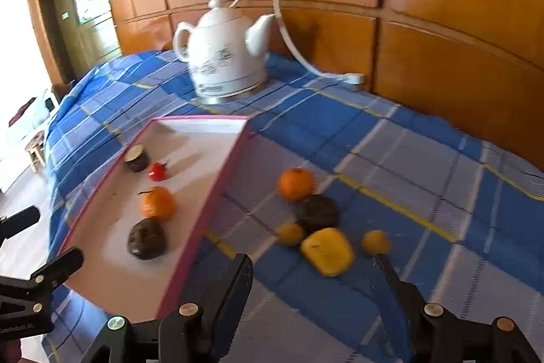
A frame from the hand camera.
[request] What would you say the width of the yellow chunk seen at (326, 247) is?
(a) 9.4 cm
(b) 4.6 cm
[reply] (b)
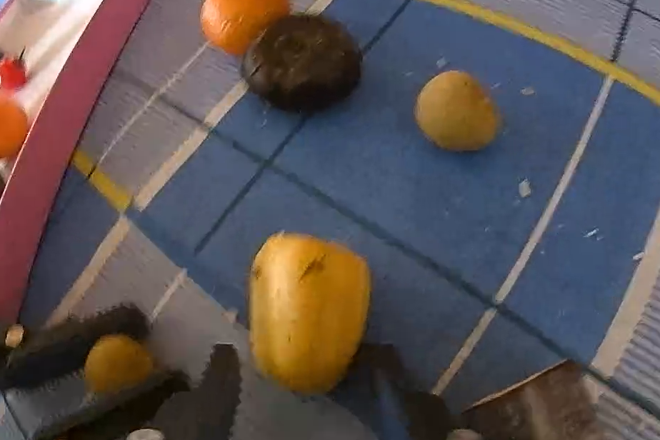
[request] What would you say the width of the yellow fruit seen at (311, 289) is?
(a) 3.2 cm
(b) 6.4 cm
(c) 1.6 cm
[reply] (a)
